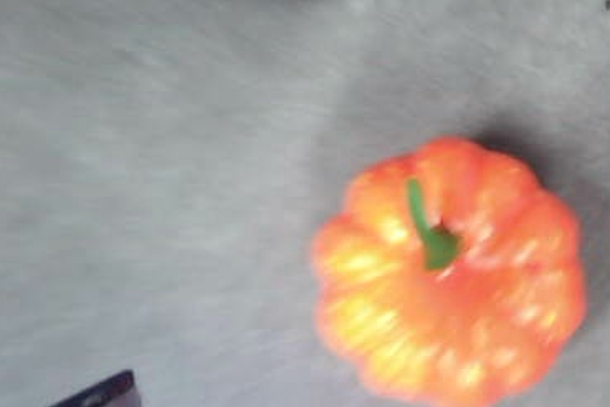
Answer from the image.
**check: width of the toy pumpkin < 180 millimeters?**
Yes.

